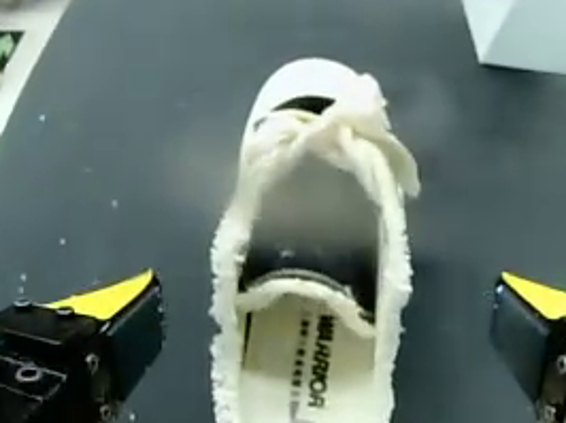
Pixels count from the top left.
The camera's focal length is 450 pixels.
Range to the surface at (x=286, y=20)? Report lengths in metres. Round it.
Estimated at 0.35 m.
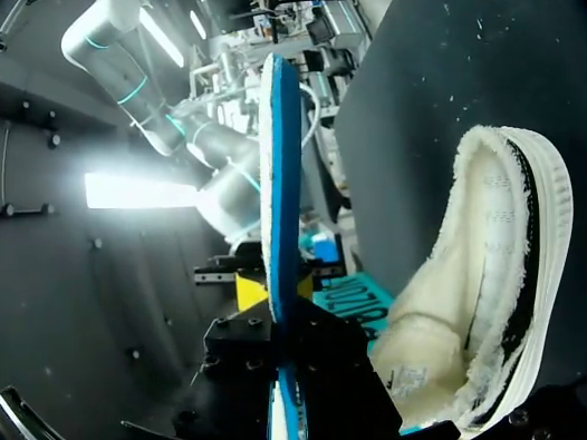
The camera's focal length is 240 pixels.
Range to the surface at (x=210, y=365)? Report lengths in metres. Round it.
Estimated at 0.07 m.
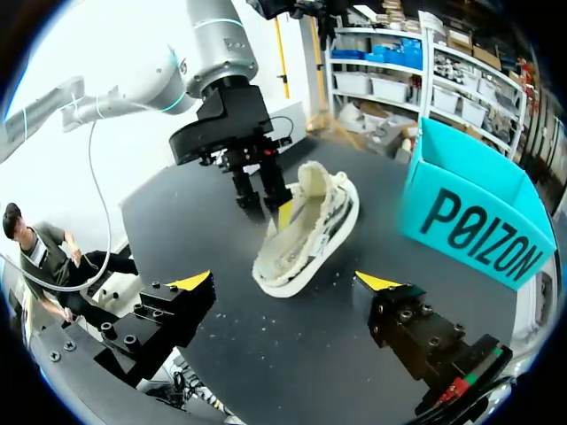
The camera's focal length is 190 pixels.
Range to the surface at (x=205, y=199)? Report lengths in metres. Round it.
Estimated at 0.46 m.
